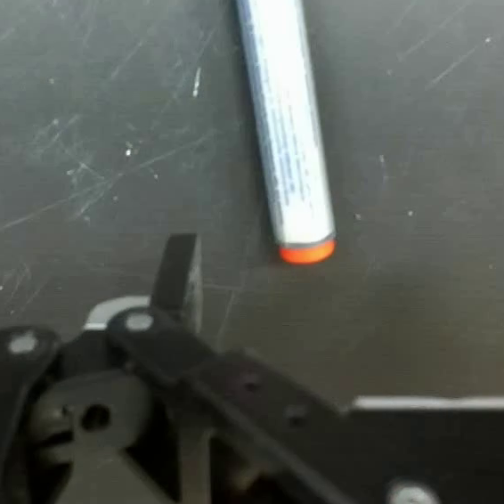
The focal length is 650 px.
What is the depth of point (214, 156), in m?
0.204
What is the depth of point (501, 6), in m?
0.201
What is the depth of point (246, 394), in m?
0.090
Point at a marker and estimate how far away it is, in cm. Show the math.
Pixel: (282, 85)
Edge pixels: (246, 65), (310, 56)
Apparent span = √((310 − 246)² + (65 − 56)²) = 65 px
Real span ≈ 1.9 cm
Distance = focal length × real span / apparent span = 650 × 1.9 / 65 = 19.0 cm
